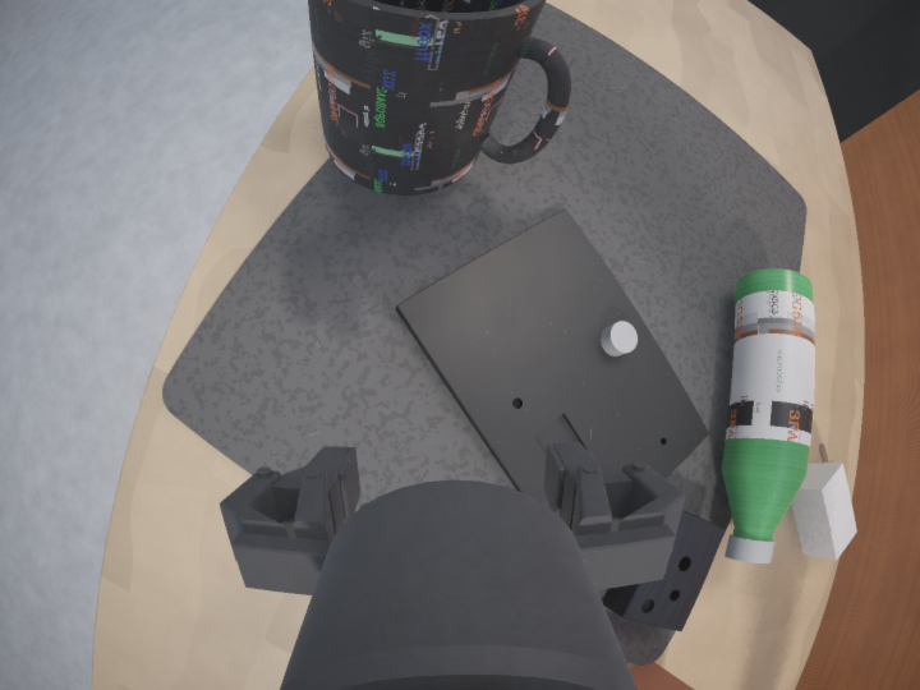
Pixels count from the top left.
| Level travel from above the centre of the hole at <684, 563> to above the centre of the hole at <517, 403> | 5.1 inches |
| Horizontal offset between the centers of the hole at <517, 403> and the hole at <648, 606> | 5.2 inches |
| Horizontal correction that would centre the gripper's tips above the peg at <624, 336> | 4.6 inches |
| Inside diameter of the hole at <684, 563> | 0.4 inches |
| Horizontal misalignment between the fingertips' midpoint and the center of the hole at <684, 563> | 5.9 inches |
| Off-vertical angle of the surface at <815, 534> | 0 deg |
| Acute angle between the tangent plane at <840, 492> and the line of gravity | 90 deg |
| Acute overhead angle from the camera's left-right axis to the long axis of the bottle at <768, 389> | 77 deg |
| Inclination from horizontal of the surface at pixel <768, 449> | 48 deg |
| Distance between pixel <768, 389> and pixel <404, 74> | 9.5 inches |
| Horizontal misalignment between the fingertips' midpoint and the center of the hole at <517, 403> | 2.0 inches |
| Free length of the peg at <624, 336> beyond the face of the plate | 0.4 inches |
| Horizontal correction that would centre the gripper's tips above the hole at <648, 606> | 5.5 inches |
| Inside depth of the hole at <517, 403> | 0.2 inches |
